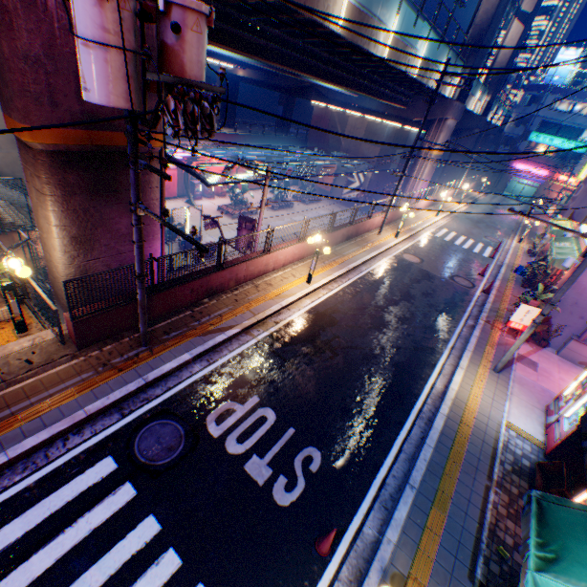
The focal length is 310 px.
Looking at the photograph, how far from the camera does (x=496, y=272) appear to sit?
67.9ft

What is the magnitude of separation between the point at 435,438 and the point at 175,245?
23952 millimetres

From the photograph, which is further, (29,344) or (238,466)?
(29,344)

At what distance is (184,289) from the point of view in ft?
32.9

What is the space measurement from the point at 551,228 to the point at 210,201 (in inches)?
1267

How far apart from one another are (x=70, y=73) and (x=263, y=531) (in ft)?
33.5

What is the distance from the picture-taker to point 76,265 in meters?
8.59

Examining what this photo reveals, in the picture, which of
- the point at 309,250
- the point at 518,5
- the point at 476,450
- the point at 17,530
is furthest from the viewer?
the point at 518,5

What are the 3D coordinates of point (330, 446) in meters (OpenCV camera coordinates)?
(0.92, 3.85, 7.74)

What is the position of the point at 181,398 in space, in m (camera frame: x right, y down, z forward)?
(-2.92, 2.70, 7.92)

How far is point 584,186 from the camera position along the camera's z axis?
27.1ft

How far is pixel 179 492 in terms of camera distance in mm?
6190

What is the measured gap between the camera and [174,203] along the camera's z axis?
33674mm

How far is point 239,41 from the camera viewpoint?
43.8 ft

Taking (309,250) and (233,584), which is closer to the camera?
(233,584)

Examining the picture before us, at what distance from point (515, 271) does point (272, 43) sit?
65.8ft

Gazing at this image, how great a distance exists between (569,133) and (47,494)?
68.1m

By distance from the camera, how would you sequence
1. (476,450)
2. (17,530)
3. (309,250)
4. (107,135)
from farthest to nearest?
1. (309,250)
2. (476,450)
3. (107,135)
4. (17,530)

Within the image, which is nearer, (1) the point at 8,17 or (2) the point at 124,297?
(1) the point at 8,17

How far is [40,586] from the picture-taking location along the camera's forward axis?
4.75 m

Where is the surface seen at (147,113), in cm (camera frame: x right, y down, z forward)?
(-209, -258, 433)

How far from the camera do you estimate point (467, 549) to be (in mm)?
6348

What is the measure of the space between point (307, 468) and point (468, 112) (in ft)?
147
